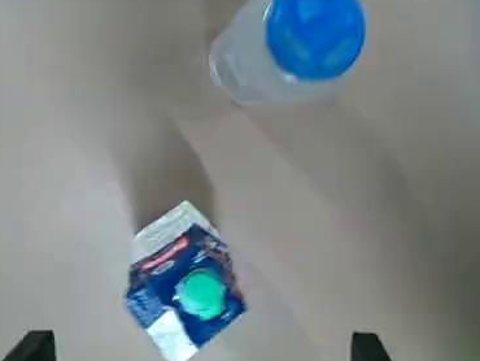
Query: How far must you still advance to be level with the milk at [186, 286] in cm? Reply in plain English.
Result: 20.8 centimetres.
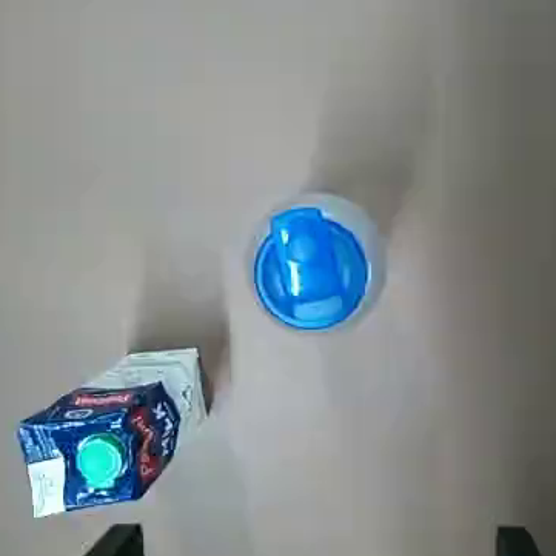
Query: How far must you still advance to be level with the milk at [107, 450] in cm? Reply in plain English.
Result: 23.7 centimetres.
